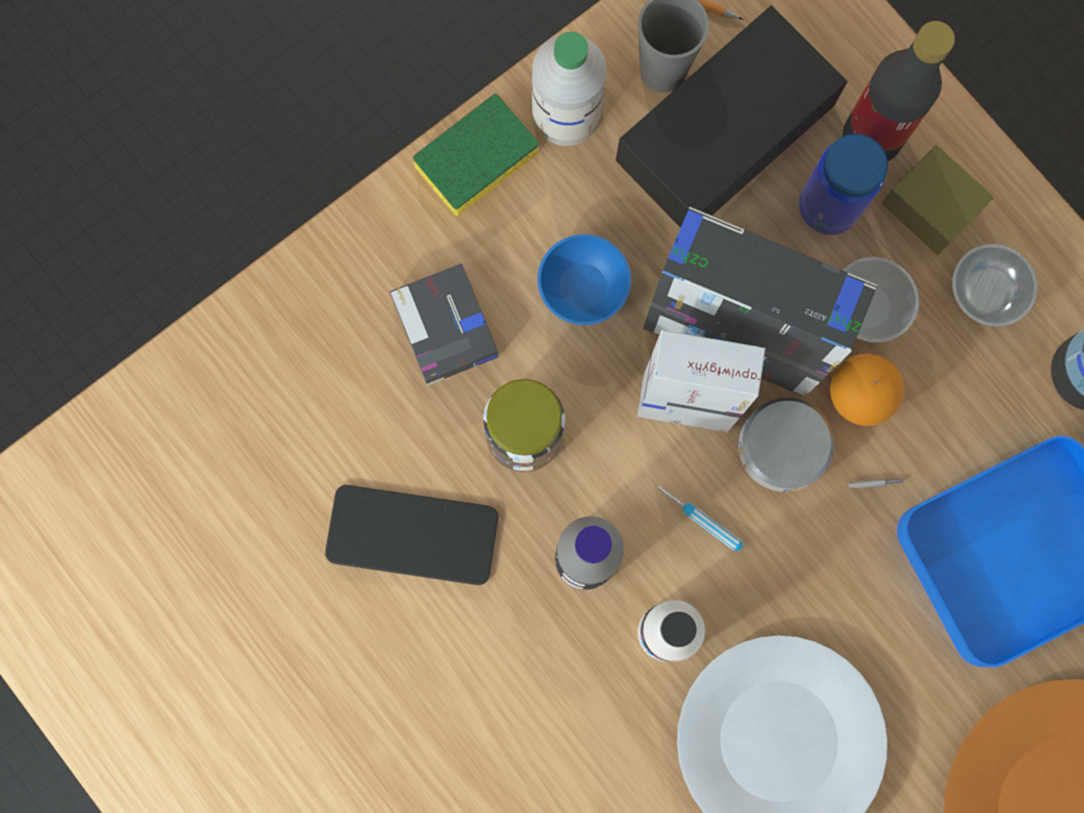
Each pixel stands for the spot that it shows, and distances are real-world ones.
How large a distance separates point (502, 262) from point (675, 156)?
0.632 feet

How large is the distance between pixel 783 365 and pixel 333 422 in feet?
1.38

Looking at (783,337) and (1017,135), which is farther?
(1017,135)

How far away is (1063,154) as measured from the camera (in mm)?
2291

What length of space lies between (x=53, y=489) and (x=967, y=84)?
5.053 ft

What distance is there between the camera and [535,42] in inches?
91.09

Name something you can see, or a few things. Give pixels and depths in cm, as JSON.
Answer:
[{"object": "bottle", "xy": [588, 553], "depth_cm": 122.0}]

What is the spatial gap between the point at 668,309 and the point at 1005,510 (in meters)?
0.38

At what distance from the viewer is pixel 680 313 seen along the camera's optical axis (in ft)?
4.34

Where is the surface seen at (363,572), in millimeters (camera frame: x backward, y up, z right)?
(-1393, -153, -165)

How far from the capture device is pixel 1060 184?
228.2cm

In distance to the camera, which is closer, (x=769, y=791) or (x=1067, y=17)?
(x=769, y=791)

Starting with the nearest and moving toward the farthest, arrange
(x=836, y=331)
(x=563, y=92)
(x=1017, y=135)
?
(x=836, y=331), (x=563, y=92), (x=1017, y=135)

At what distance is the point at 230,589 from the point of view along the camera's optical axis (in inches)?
54.67

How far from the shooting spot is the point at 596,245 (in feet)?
4.68

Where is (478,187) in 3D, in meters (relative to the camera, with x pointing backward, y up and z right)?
(-1.429, 0.208, -0.060)

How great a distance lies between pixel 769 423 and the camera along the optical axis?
1.39 m

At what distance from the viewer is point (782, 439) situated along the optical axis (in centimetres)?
138.2
